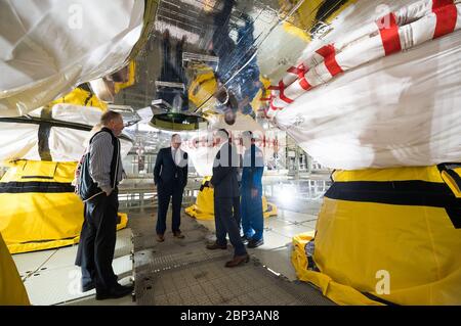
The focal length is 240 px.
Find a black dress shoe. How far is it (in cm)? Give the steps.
Location: (115, 292)
Edges: (96, 296), (132, 288)
Apparent size = √((132 - 96)² + (296 - 288)²) = 37 px
Real size ≈ 33.4 cm
Depth = focal length × real size / apparent size = 240 × 33.4 / 37 = 216.6 cm
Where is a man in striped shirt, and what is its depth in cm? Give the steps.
Location: (102, 212)
Edges: (96, 297), (109, 111)
Apparent size = √((109 - 96)² + (297 - 111)²) = 186 px
Real size ≈ 169.8 cm
Depth = focal length × real size / apparent size = 240 × 169.8 / 186 = 219.1 cm
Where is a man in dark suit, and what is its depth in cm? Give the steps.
Location: (226, 199)
Edges: (222, 129), (232, 266)
Apparent size = √((232 - 222)² + (266 - 129)²) = 137 px
Real size ≈ 170.3 cm
Depth = focal length × real size / apparent size = 240 × 170.3 / 137 = 298.3 cm
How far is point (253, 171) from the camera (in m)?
3.600
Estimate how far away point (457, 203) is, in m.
1.630
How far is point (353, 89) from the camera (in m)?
1.684
